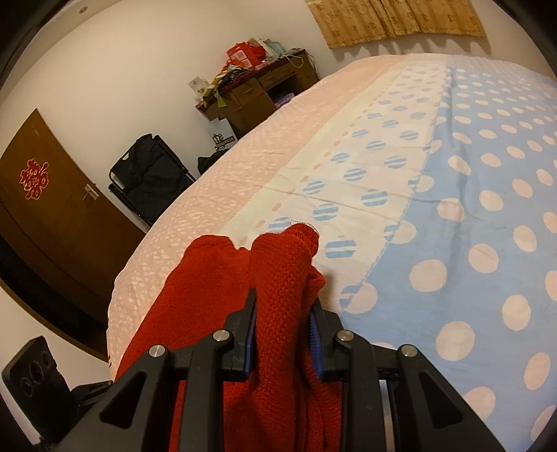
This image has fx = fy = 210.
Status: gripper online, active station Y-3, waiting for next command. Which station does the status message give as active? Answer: Y-3
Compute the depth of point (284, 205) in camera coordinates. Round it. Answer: 28cm
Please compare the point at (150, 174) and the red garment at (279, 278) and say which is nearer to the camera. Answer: The red garment
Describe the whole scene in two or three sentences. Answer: A black gripper is at the bottom of the view with a piece of red fabric bunched up at its fingers. Behind it is a bed with a cover in pink, cream and blue with dots and stripes. A brown door, a black chair and a wooden cabinet with things on top stand in the background, and the view is tilted.
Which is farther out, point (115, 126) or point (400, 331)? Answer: Point (115, 126)
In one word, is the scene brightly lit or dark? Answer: Bright
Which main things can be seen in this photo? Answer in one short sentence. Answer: A red cloth item, a black gripper, a bed with a patterned cover, a wooden cabinet, a brown door, a black chair and a curtain are in view.
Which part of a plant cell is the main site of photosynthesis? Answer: The chloroplast
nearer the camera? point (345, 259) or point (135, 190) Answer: Point (345, 259)
